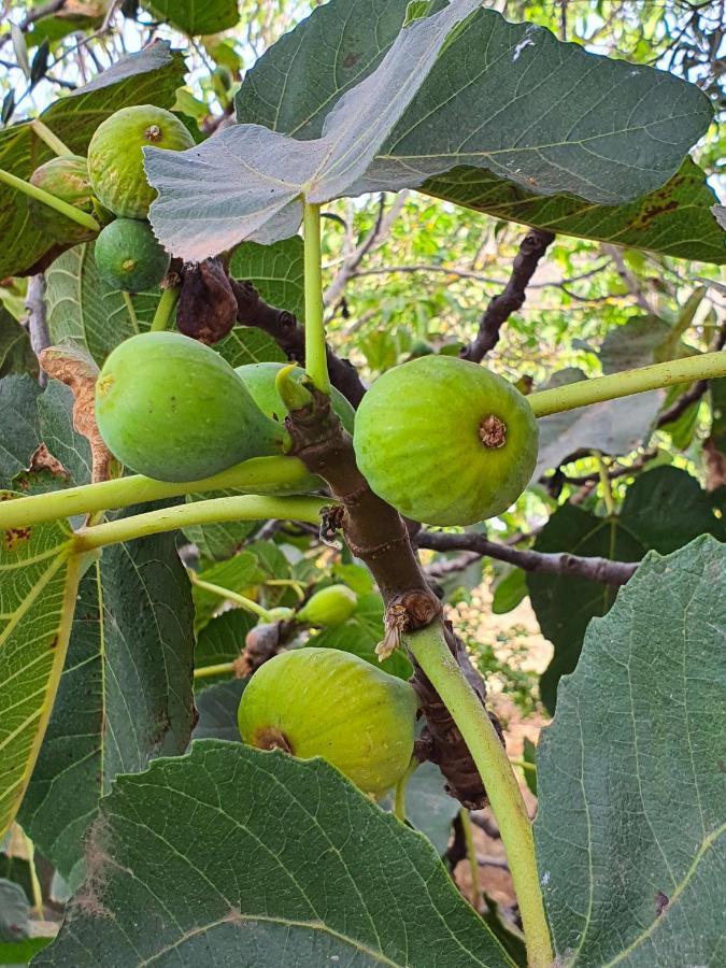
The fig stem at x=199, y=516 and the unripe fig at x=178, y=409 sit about 0.050 meters from each other.
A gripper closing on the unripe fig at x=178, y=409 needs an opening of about 0.034 meters.
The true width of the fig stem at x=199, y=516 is 0.006 meters.
